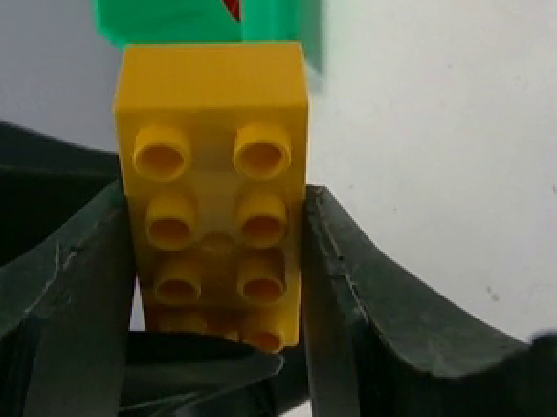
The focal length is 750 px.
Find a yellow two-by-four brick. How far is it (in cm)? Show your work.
Location: (211, 117)
Endpoints: (127, 197), (303, 197)
Size in pixels = 303 − 127 = 176 px
Actual size ≈ 3.1 cm
Distance = focal length × actual size ÷ size in pixels = 750 × 3.1 ÷ 176 = 13.2 cm
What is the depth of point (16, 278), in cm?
9.7
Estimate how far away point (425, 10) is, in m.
0.389
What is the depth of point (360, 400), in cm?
6.5
